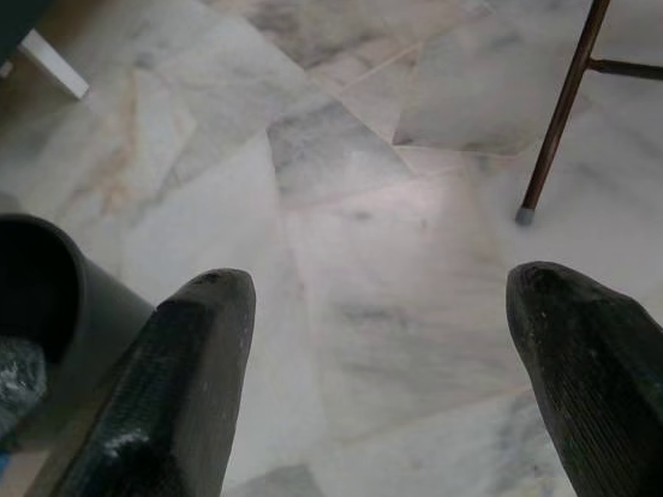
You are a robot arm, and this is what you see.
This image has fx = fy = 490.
From where the picture was taken, the point at column 312, row 43 is about 0.997 m away.
Of the point at column 297, row 431 and the point at column 389, row 130, the one nearer the lens is the point at column 297, row 431.
Along the camera's viewing axis, the point at column 387, row 167 is 0.865 m out.
The camera's distance to the point at column 145, row 52 comes out to 1.093 m.
The camera's distance to the point at column 219, row 82 comes out to 1.013 m.
